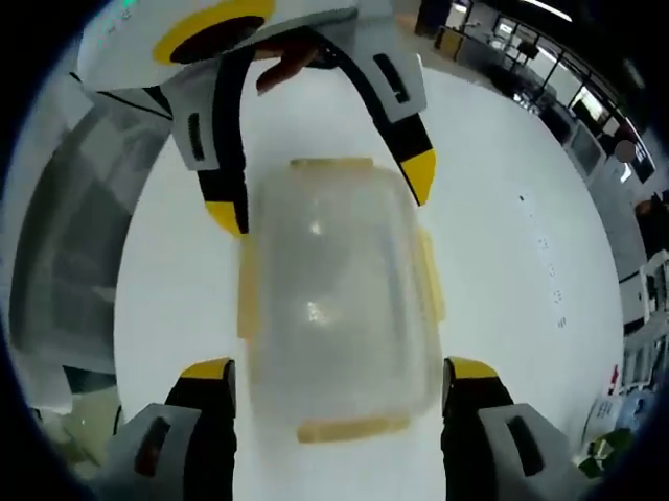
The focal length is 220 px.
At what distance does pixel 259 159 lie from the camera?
0.798 ft

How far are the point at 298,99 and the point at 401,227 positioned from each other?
0.28 meters

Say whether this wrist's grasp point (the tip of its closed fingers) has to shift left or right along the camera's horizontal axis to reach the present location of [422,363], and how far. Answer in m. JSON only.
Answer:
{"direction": "right", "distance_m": 0.065}

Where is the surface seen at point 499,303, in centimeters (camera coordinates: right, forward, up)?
(18.1, 19.8, -5.2)

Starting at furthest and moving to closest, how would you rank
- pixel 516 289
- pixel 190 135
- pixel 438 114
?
pixel 438 114
pixel 516 289
pixel 190 135

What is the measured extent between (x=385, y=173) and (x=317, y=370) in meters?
0.22

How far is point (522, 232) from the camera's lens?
0.782ft

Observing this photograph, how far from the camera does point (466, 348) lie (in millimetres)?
180

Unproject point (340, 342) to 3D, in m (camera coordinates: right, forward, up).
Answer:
(0.001, 0.177, -0.073)

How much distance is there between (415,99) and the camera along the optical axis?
76 mm

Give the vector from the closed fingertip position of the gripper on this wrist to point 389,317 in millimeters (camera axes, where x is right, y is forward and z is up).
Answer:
(34, 60, 1)

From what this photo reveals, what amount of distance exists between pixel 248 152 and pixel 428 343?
30.0cm

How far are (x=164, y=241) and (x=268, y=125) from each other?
0.21 m

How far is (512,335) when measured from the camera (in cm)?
18.5

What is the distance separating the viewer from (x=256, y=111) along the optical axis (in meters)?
0.28

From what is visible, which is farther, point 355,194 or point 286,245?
point 355,194

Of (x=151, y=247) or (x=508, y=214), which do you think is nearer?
(x=151, y=247)

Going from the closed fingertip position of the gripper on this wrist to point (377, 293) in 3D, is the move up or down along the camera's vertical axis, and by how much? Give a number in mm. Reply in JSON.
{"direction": "up", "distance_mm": 22}

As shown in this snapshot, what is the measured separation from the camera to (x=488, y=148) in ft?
0.99

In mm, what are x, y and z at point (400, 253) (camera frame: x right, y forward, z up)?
(61, 210, 4)

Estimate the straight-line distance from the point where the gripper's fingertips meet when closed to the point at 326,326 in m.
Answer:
0.06

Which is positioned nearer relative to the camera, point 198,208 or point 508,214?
point 198,208

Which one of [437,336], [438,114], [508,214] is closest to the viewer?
[437,336]

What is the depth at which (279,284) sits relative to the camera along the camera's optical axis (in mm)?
191

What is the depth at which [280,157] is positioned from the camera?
24.6 centimetres

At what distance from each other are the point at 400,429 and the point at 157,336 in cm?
25.4

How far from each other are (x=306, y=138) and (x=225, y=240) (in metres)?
0.17
